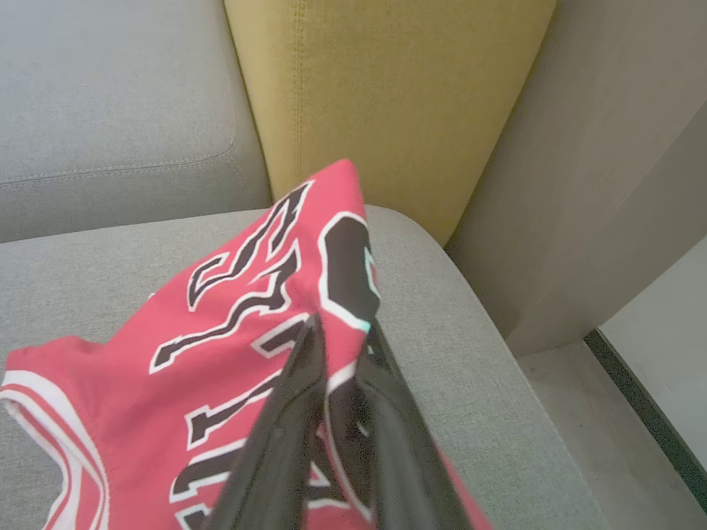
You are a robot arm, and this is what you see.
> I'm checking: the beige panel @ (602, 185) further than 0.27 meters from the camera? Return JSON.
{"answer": true}
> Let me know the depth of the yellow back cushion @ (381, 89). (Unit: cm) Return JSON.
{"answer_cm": 39.8}
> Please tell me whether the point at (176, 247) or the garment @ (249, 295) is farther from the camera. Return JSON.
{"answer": "point at (176, 247)"}
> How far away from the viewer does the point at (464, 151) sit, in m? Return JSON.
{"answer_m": 0.484}
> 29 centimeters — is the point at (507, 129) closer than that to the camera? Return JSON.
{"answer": false}
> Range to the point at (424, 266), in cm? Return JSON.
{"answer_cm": 37.1}
